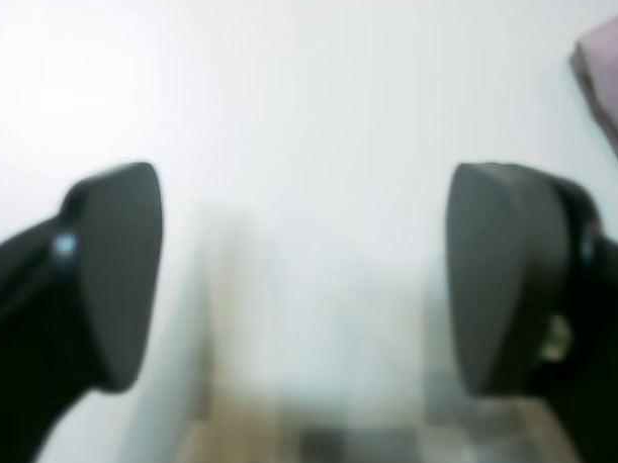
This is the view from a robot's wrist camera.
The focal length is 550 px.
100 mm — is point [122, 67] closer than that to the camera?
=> No
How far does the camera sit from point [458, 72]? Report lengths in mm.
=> Roughly 152 mm
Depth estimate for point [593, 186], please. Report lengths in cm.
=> Roughly 15.9 cm
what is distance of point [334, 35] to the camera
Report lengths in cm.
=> Roughly 14.8 cm
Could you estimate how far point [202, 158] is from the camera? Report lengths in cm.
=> Roughly 14.7 cm
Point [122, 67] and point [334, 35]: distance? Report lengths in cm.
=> Roughly 5.6 cm
